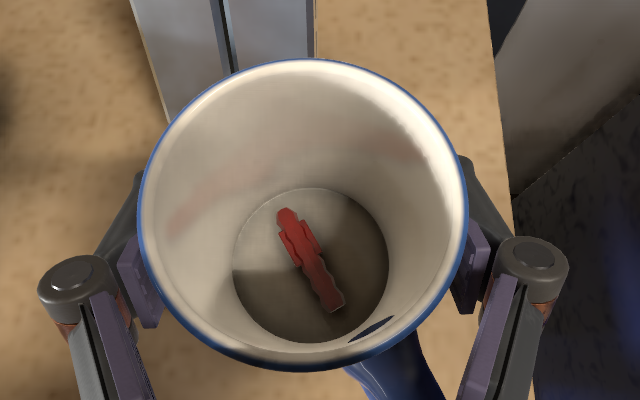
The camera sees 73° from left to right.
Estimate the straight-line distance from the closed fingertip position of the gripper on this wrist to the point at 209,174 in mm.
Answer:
32

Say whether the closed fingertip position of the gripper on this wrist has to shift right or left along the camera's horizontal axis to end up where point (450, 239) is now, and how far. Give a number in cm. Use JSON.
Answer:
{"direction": "right", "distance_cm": 3.5}

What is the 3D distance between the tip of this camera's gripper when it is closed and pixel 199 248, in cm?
3.8

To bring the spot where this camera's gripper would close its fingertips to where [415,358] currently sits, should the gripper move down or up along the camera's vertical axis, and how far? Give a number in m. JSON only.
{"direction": "down", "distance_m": 0.037}

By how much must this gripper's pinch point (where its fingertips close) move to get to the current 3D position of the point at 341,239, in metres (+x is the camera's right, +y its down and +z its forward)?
(0.014, 0.016, 0.055)

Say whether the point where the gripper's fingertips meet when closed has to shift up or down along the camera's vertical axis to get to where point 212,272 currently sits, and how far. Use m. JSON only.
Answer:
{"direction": "down", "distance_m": 0.024}

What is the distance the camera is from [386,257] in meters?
0.188

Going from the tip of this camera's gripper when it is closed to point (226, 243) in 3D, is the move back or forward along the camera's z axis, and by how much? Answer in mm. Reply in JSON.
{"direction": "forward", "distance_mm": 40}

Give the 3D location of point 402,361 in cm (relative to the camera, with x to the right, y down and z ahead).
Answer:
(1.9, 3.8, 10.2)

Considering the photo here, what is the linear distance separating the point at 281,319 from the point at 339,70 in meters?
0.109

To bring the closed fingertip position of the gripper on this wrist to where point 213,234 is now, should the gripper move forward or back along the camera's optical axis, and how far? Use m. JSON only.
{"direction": "forward", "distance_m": 0.021}

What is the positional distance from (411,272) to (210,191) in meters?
0.070

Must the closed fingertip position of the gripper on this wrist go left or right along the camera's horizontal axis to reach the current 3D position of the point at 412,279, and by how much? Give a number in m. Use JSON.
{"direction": "right", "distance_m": 0.032}

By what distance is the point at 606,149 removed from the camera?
0.598 meters

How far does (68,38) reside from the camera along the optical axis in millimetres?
279

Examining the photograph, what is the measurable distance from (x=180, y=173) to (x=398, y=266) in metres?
0.088

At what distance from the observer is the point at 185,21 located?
0.625ft

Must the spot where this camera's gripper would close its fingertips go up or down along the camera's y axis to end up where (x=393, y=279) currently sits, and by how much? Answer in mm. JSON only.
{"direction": "down", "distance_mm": 30}

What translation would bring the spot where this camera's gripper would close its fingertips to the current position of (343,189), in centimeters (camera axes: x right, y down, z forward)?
(1.5, -0.6, 5.5)

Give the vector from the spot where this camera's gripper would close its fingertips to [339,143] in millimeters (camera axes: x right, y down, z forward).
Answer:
(11, -21, 17)
